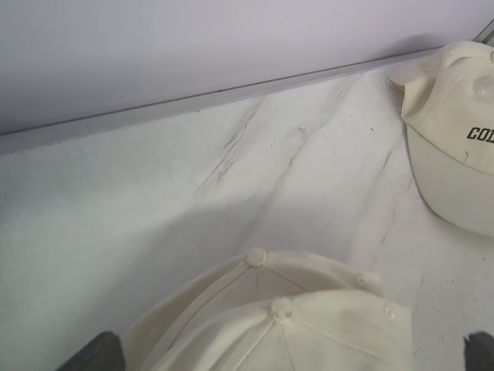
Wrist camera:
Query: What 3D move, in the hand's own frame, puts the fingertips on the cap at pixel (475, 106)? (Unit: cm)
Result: 20.2 to the right, 4.1 down, 31.3 forward
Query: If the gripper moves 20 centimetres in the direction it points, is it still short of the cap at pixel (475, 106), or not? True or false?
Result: True
